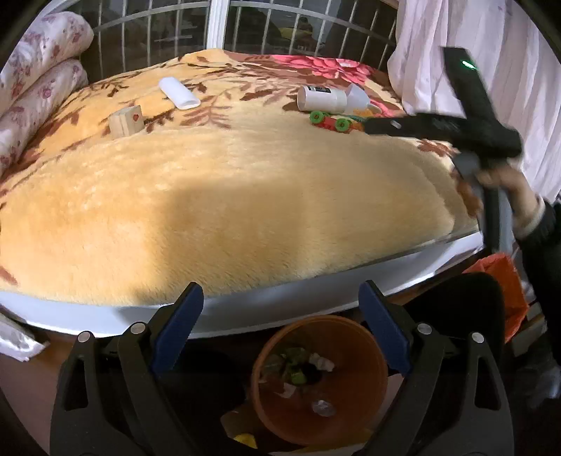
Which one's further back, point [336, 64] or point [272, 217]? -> point [336, 64]
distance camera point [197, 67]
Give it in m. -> ~0.413 metres
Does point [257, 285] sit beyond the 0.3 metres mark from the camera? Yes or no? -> no
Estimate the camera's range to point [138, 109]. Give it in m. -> ~0.203 metres
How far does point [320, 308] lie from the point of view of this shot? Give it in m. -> ~0.492 metres
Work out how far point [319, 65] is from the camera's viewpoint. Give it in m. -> ~0.574 metres
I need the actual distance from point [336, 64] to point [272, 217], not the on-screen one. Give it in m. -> ~0.758 metres
